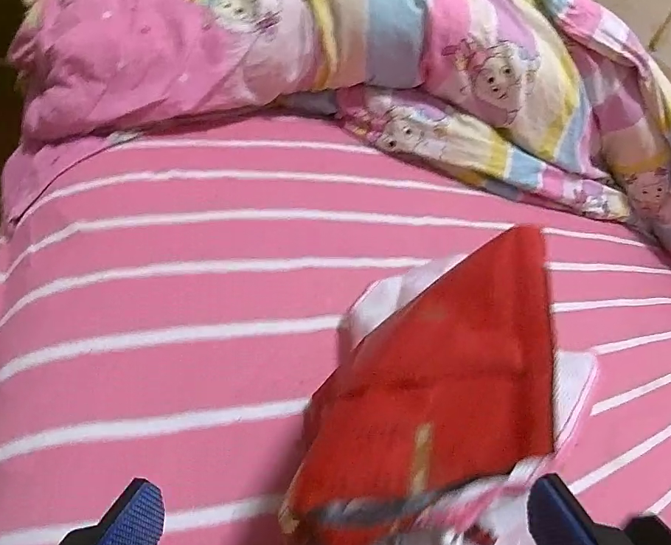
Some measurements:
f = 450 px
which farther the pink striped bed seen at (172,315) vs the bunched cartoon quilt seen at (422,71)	the bunched cartoon quilt
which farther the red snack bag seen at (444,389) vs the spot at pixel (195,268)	the spot at pixel (195,268)
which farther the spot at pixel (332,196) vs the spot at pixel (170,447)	the spot at pixel (332,196)
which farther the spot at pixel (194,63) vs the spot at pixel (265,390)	the spot at pixel (194,63)
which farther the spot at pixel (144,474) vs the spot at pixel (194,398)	the spot at pixel (194,398)
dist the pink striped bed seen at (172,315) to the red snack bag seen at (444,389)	0.241 metres
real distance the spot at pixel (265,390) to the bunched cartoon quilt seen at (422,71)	0.437 metres
